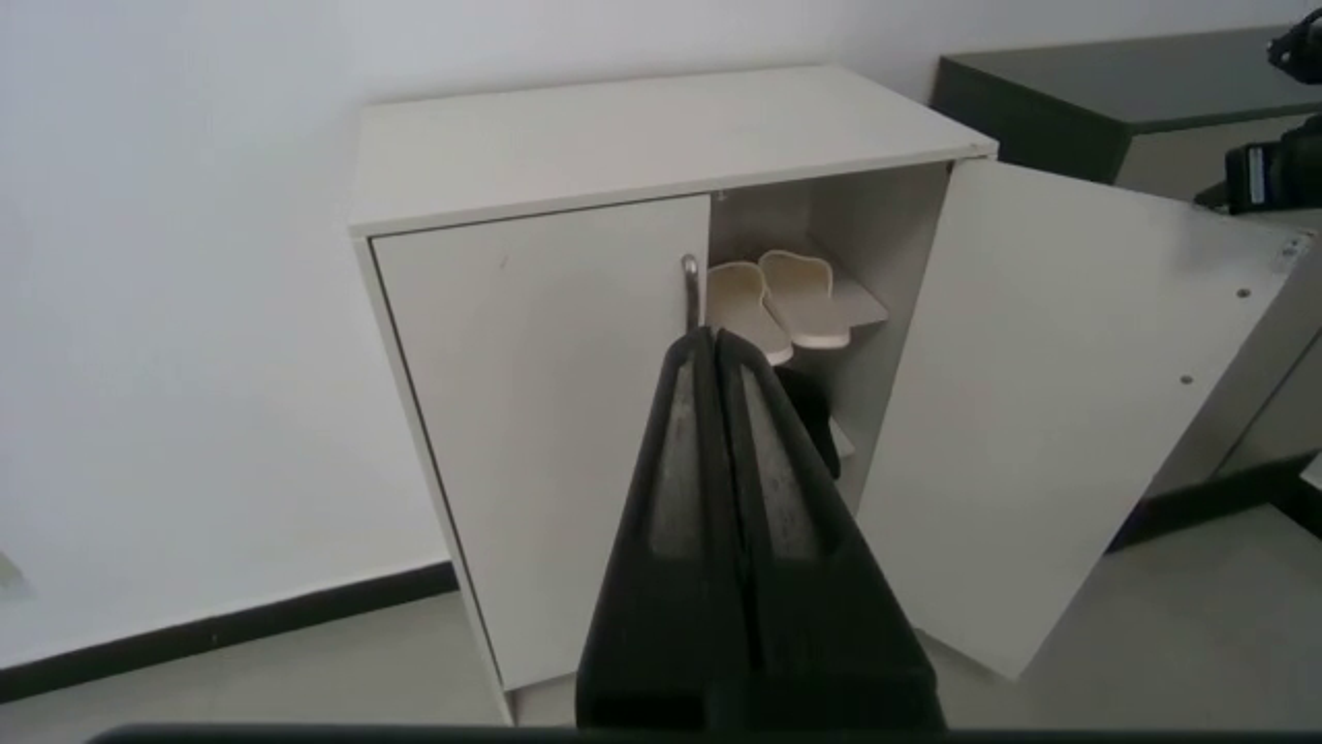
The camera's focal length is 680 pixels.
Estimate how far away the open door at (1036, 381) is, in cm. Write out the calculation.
Real span ~ 24.1 cm
Endpoints: (918, 302), (1160, 464)
Span in the image = sqrt((1160 - 918)**2 + (464 - 302)**2) = 291 px
Depth = focal length * real span / span in the image = 680 * 24.1 / 291 = 56.3 cm
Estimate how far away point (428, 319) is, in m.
0.447
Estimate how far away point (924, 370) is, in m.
0.650
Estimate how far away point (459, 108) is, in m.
0.589
